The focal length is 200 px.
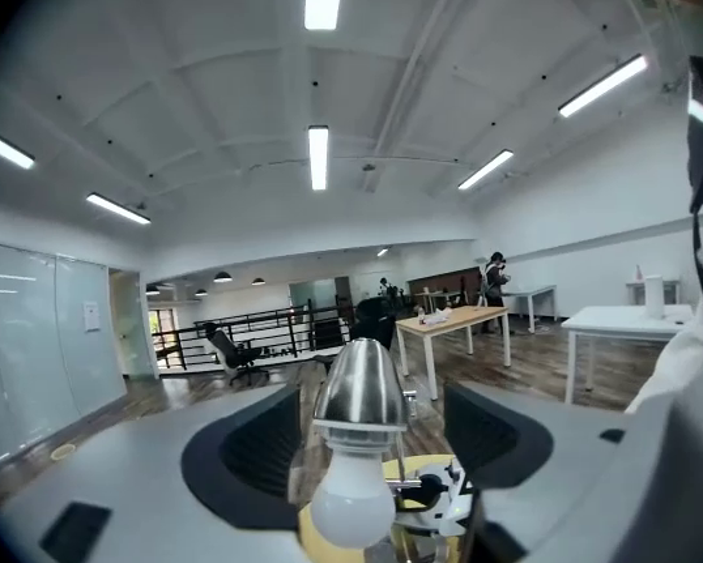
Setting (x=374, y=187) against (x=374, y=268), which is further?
(x=374, y=268)

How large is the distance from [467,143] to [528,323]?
369.1cm

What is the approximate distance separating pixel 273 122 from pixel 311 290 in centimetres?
391.0

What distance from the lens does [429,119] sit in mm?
2266

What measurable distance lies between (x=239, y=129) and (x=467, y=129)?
3.42m

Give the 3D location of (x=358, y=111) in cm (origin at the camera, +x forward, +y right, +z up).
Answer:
(223.2, 4.5, 233.4)

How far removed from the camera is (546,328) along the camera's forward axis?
250.3 centimetres

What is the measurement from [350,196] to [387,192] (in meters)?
0.83

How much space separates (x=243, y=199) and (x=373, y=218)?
8.947 ft

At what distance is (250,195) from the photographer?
3.72 m

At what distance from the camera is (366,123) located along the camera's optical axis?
8.028ft

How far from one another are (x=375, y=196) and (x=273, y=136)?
2321mm

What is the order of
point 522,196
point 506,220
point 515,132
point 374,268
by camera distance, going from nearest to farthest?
point 515,132 → point 522,196 → point 506,220 → point 374,268

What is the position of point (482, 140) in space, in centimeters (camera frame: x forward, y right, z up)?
(250.1, 215.8, 243.8)

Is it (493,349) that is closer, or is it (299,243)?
(493,349)

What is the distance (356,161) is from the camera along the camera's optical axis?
3.19 metres

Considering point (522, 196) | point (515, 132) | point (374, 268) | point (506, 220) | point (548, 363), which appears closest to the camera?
point (548, 363)

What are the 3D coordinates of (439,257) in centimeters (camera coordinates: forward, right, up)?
(596.4, 284.0, 77.8)

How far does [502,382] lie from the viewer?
1.62 m

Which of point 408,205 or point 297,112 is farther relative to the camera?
point 408,205

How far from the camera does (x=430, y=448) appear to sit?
1088 millimetres

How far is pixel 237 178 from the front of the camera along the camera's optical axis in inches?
129.32

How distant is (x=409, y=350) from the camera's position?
131.41 inches
